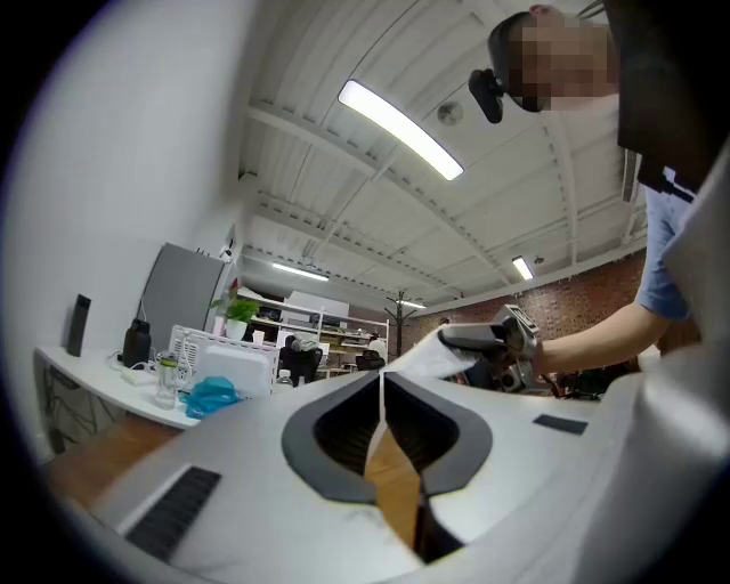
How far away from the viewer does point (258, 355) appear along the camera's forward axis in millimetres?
570

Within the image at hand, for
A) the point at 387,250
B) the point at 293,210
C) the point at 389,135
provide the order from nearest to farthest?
the point at 389,135 → the point at 293,210 → the point at 387,250

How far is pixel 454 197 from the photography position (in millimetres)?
1899

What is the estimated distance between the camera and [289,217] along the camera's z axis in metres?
2.333

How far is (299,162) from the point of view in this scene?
5.139ft

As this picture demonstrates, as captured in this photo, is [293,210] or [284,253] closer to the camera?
[293,210]

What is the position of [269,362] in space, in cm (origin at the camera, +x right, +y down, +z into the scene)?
(-43.0, 30.4, 59.0)

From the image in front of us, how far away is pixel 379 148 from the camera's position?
4.720 ft

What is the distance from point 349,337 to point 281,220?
276.8cm

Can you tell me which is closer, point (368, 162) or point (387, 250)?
point (368, 162)

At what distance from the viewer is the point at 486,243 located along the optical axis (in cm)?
264.5

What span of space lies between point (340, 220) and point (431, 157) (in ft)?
4.596

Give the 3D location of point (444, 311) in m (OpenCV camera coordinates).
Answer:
(1.946, 0.749, 4.791)

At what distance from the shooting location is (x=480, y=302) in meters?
4.060

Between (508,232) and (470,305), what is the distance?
2.423 meters

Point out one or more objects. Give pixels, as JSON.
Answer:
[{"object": "bag", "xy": [430, 356]}]

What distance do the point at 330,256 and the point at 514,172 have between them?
3.198m

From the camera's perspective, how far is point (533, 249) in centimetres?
250.4
